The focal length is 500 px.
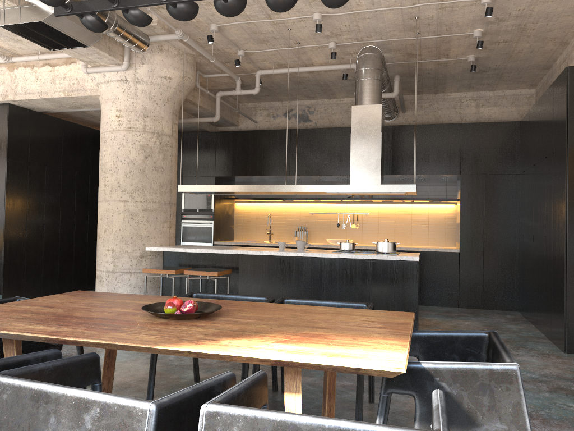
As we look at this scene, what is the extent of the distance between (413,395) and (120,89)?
5.89 m

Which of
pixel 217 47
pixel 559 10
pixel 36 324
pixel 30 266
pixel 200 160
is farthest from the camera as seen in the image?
pixel 200 160

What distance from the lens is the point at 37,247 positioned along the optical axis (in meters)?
8.02

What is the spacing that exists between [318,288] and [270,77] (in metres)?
4.17

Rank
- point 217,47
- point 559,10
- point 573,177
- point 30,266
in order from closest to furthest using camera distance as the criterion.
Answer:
point 573,177 → point 559,10 → point 217,47 → point 30,266

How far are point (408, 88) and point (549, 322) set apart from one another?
4.80m

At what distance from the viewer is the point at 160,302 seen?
9.48 ft

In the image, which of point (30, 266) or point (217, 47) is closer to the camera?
point (217, 47)

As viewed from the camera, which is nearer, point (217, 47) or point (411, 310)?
point (411, 310)

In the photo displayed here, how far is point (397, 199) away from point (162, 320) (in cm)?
699

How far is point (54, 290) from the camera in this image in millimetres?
8397

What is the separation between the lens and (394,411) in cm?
343

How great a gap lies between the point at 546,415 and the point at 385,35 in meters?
4.88

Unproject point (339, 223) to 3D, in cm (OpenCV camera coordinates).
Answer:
(103, 15, 969)

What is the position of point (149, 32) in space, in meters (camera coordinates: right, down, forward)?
(-1.73, -2.30, 6.26)

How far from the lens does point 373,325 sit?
2.57m

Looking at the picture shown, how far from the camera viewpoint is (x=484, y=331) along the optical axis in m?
2.61

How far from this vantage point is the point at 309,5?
570 centimetres

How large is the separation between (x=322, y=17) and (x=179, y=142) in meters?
4.54

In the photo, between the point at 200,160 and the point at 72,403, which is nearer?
the point at 72,403

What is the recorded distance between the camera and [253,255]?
20.3ft

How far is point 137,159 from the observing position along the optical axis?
22.0 ft

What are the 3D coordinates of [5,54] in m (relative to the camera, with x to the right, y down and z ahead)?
(-4.08, -2.33, 7.20)
